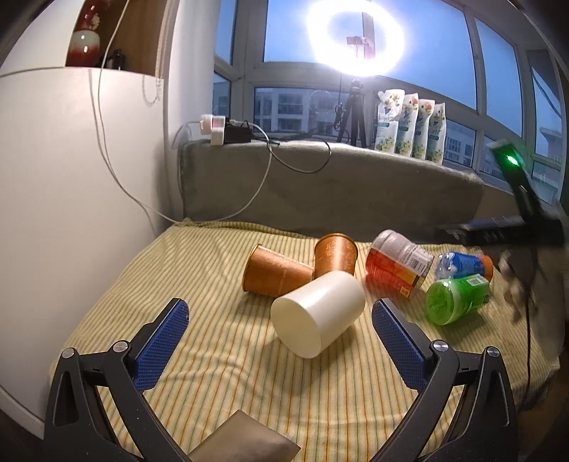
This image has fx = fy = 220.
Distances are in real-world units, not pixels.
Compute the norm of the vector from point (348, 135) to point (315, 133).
About 26.8 inches
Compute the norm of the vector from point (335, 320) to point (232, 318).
About 5.3 inches
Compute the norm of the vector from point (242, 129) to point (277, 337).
About 17.5 inches
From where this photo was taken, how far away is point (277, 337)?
About 9.4 inches
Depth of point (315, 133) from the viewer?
About 45.0 inches
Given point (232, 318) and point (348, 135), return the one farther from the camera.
Point (348, 135)
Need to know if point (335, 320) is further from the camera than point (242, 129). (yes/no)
No
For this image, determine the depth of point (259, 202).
About 19.8 inches
